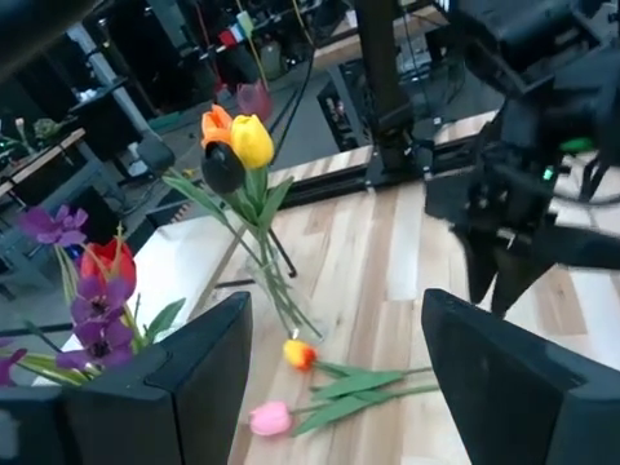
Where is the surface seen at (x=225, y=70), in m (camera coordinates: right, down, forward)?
(-0.880, -1.678, 4.321)

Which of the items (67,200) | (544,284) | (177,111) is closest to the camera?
(544,284)

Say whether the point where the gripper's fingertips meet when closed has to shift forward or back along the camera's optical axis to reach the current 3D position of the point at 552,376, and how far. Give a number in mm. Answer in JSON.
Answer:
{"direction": "back", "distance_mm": 47}

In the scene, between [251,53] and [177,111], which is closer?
[251,53]

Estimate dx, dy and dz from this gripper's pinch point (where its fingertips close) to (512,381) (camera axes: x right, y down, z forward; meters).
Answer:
(0.026, 0.005, -0.040)

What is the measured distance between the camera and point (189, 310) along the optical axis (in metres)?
0.47

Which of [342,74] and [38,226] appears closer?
[38,226]

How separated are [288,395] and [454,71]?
274.9 centimetres

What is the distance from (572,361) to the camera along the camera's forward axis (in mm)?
68

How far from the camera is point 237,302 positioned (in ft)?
0.31

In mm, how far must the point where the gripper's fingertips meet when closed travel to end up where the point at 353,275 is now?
523

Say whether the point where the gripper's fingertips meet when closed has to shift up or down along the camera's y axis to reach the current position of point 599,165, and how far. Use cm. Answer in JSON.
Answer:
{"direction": "up", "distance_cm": 6.5}

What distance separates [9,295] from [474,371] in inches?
166.41

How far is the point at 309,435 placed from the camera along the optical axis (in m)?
0.45

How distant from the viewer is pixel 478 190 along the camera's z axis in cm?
33.1

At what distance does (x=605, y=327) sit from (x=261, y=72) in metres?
4.26

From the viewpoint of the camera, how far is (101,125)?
3778mm

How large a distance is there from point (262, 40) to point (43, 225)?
13.919 ft

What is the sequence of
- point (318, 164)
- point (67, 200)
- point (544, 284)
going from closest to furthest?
1. point (544, 284)
2. point (318, 164)
3. point (67, 200)

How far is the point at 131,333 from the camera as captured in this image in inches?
9.38

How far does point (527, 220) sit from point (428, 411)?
21.2cm

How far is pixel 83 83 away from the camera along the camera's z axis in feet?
12.91

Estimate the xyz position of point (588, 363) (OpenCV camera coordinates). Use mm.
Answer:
(45, 21, 67)

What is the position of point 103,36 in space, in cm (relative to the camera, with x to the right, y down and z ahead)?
(-209.0, -198.2, 418.0)

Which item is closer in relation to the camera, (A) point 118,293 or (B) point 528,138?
(A) point 118,293

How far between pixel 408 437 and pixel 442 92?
2521 millimetres

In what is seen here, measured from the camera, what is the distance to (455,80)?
2642mm
